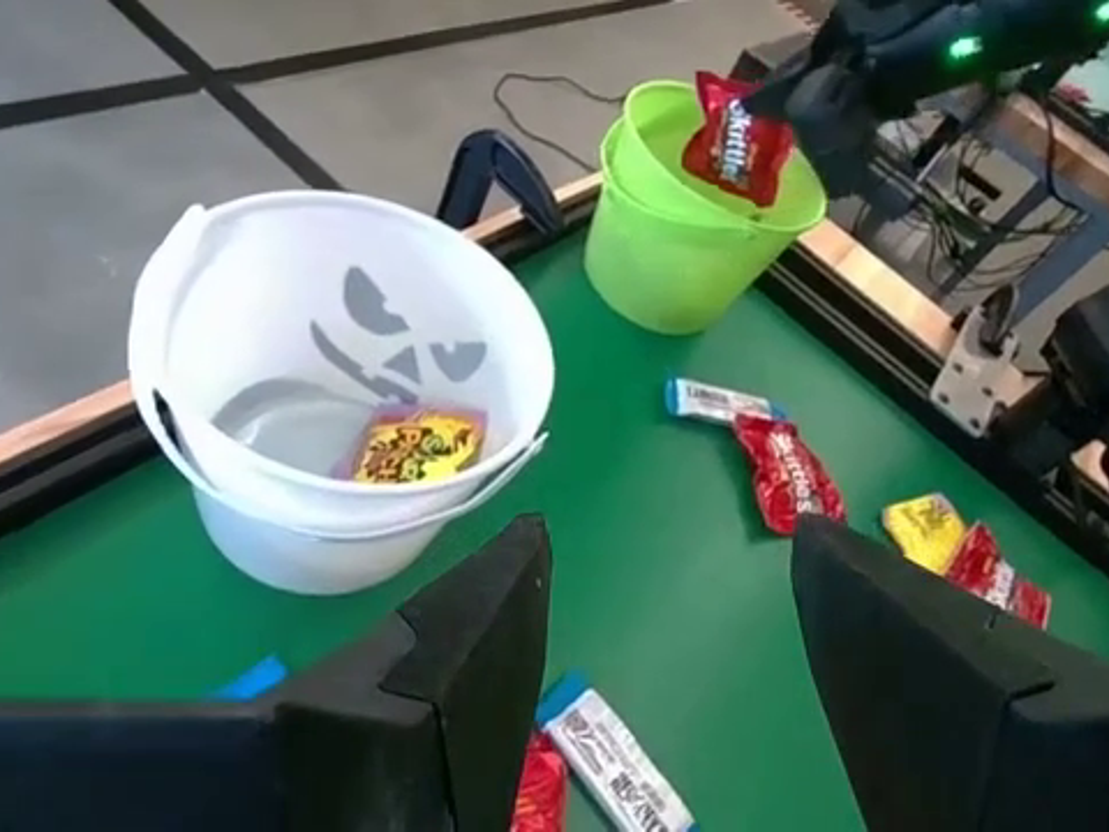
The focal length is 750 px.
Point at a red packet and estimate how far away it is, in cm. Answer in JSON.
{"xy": [738, 149], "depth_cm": 45.3}
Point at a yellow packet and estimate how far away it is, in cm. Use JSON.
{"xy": [923, 523], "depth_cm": 50.9}
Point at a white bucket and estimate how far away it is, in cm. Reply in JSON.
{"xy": [322, 301], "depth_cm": 34.4}
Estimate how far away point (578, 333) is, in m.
0.496
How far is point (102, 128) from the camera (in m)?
1.616
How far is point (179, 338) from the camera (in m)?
0.277
